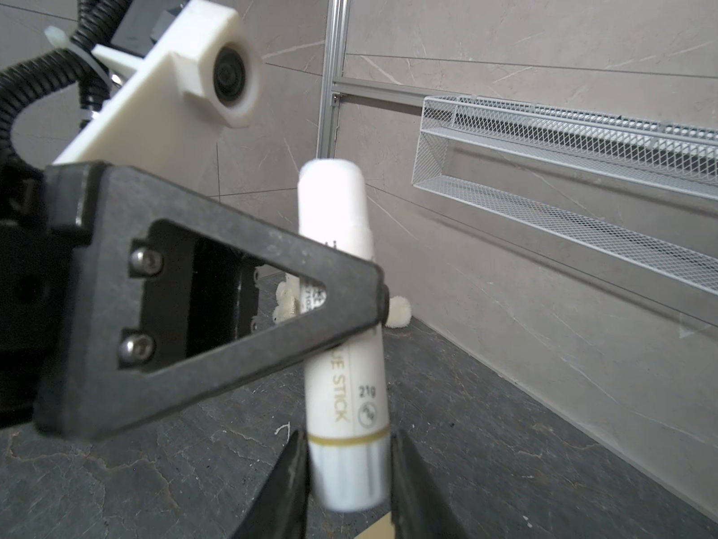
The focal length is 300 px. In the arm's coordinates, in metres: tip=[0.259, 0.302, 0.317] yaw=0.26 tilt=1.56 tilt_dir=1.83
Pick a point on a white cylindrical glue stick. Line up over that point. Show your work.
White cylindrical glue stick: pixel (344, 375)
Spot straight below the gripper: (347, 442)
Gap right in the picture ~ -0.005 m
Gap up in the picture ~ 0.000 m
Picture right, in the arm's axes = (cos(yaw), sin(yaw)) = (cos(0.26), sin(0.26)) = (0.966, 0.257)
Picture up, in the arm's axes = (-sin(yaw), cos(yaw)) = (-0.257, 0.966)
Move = gap right * picture right + gap up * picture up = -0.005 * (0.966, 0.257) + 0.000 * (-0.257, 0.966) = (-0.005, -0.001) m
Target = tip + move = (0.259, 0.302) + (-0.005, -0.001) = (0.254, 0.301) m
Distance to move = sqrt((-0.005)**2 + (-0.001)**2) = 0.005 m
Lined up already (within 0.02 m)? 0.005 < 0.02, so yes
